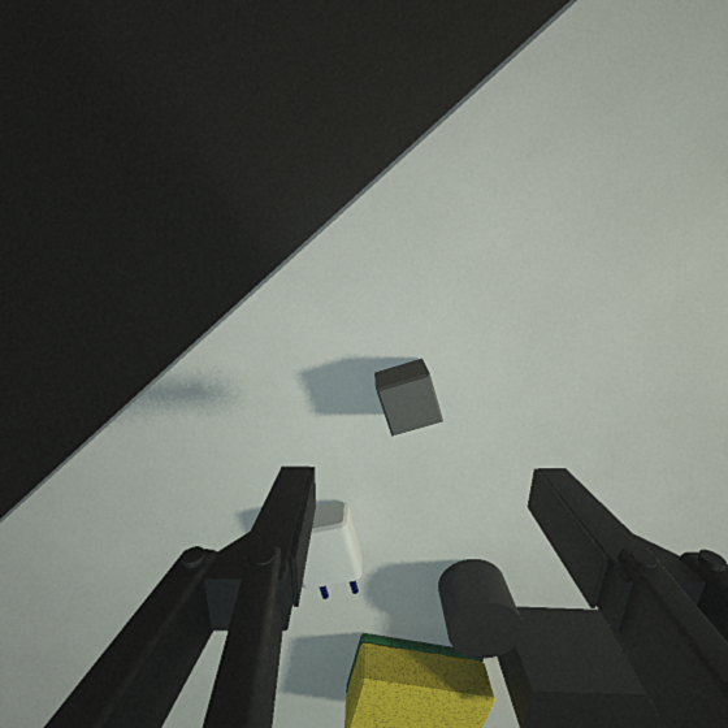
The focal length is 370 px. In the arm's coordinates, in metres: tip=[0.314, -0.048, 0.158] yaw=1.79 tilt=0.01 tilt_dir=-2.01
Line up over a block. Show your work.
Block: pixel (407, 397)
Going straight down, the gripper lands at: (404, 410)
Offset right in the image: about 0.001 m
Offset up in the image: about 0.006 m
Image right, in the arm's axes = (cos(yaw), sin(yaw)) = (cos(1.79), sin(1.79)) = (-0.217, 0.976)
Image up, in the arm's axes = (-sin(yaw), cos(yaw)) = (-0.976, -0.217)
Move = offset right * image right + offset up * image up = 0.001 * (-0.217, 0.976) + 0.006 * (-0.976, -0.217) = (-0.006, 0.000) m
Target = tip + move = (0.314, -0.048) + (-0.006, 0.000) = (0.308, -0.048) m
Length of the move = sqrt((-0.006)^2 + 0.000^2) = 0.006 m
Already lined up (within 0.02 m)? 0.006 < 0.02, so yes
